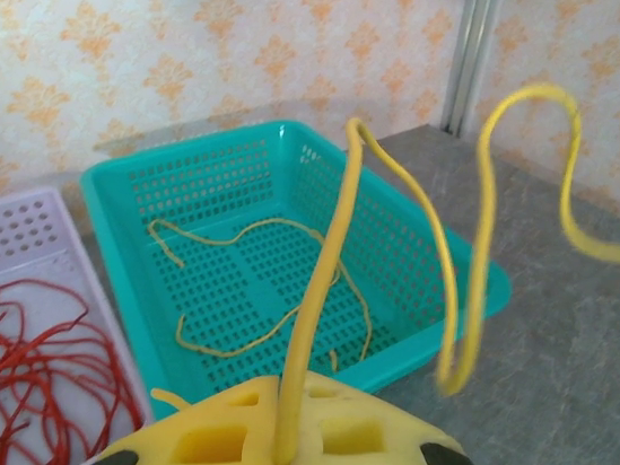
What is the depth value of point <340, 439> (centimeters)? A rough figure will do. The camera is 7 cm from point <340, 439>.
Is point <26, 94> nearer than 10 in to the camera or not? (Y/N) N
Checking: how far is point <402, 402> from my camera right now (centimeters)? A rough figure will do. 37 cm, roughly.
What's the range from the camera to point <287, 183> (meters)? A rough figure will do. Point <287, 183> sits about 0.57 m away.
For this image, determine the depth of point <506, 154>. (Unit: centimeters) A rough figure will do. 76 cm or so.
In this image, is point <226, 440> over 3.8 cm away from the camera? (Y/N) Y
